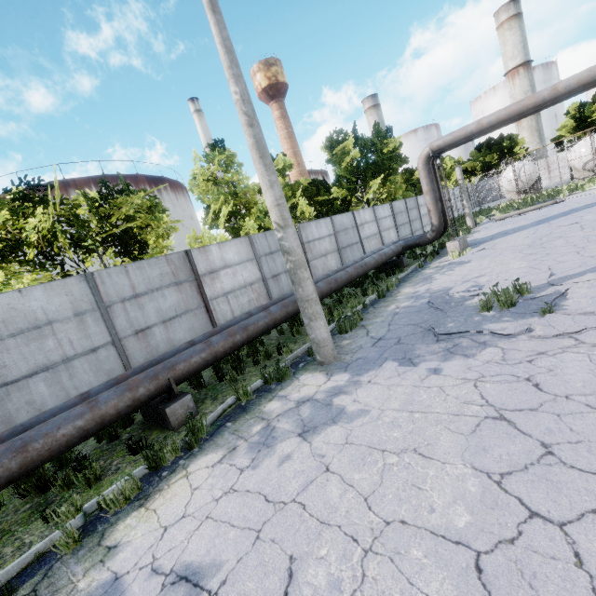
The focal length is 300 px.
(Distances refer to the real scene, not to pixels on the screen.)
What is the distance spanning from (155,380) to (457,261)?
1233cm

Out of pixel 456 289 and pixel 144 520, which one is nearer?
pixel 144 520

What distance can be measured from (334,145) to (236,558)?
2481 cm

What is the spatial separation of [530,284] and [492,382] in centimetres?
389

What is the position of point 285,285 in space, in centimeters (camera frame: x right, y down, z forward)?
(-55, -55, 1308)

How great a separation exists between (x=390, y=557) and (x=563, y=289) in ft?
21.5

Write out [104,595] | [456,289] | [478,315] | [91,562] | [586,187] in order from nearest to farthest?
1. [104,595]
2. [91,562]
3. [478,315]
4. [456,289]
5. [586,187]

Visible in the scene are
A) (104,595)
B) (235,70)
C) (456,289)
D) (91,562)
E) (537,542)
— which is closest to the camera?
(537,542)

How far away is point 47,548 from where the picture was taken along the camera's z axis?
380cm

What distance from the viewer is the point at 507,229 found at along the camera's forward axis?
54.7 ft

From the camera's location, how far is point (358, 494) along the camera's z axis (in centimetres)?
316

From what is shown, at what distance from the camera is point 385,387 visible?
16.4ft

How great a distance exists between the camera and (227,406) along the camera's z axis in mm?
6082

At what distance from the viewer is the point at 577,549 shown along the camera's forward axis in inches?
83.7

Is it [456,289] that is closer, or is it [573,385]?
[573,385]

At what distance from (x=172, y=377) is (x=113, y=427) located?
2.43m

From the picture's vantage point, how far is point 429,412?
13.3 ft

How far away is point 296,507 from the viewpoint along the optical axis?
3248mm

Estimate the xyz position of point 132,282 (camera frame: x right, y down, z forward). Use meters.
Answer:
(-4.65, -0.43, 8.38)

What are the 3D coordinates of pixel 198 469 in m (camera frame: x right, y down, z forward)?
(-1.48, 2.57, 4.45)

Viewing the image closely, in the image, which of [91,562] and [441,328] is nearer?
[91,562]

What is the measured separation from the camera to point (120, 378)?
6250 millimetres

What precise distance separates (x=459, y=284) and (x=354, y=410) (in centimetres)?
668
